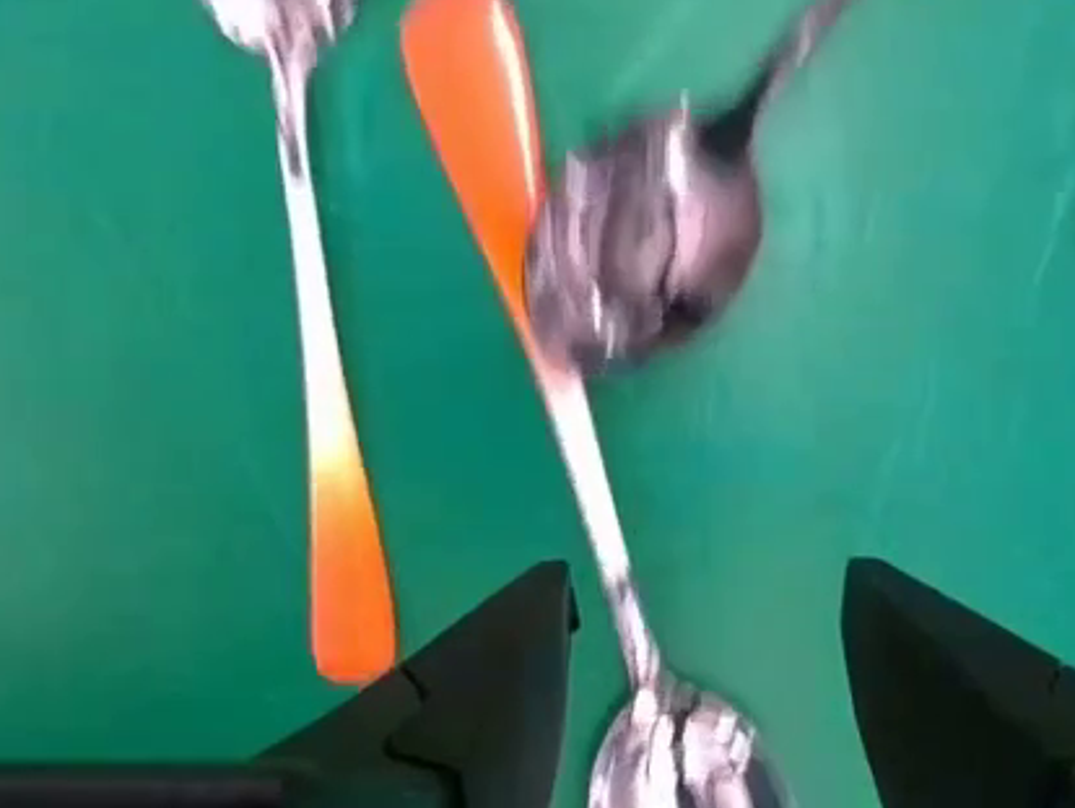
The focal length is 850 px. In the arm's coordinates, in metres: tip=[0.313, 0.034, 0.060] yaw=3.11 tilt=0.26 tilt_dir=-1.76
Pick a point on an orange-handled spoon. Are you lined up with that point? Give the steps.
Orange-handled spoon: pixel (585, 492)
Where the gripper would land: (654, 513)
Error right in the image: about -0.013 m
Error up in the image: about 0.006 m
Image right, in the arm's axes = (cos(yaw), sin(yaw)) = (cos(3.11), sin(3.11)) = (-1.000, 0.032)
Image up, in the arm's axes = (-sin(yaw), cos(yaw)) = (-0.032, -1.000)
Move = error right * image right + error up * image up = -0.013 * (-1.000, 0.032) + 0.006 * (-0.032, -1.000) = (0.013, -0.006) m
New position = tip + move = (0.313, 0.034) + (0.013, -0.006) = (0.326, 0.028) m
Length of the move = sqrt(0.013^2 + (-0.006)^2) = 0.014 m
Lined up (within 0.02 m)? 0.014 < 0.02, so yes
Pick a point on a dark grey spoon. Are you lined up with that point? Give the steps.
Dark grey spoon: pixel (647, 232)
Where the gripper would land: (654, 513)
Error right in the image: about -0.002 m
Error up in the image: about 0.055 m
Image right, in the arm's axes = (cos(yaw), sin(yaw)) = (cos(3.11), sin(3.11)) = (-1.000, 0.032)
Image up, in the arm's axes = (-sin(yaw), cos(yaw)) = (-0.032, -1.000)
Move = error right * image right + error up * image up = -0.002 * (-1.000, 0.032) + 0.055 * (-0.032, -1.000) = (0.000, -0.055) m
New position = tip + move = (0.313, 0.034) + (0.000, -0.055) = (0.313, -0.021) m
Length of the move = sqrt(0.000^2 + (-0.055)^2) = 0.055 m
Lined up (within 0.02 m)? 0.055 >= 0.02, so no
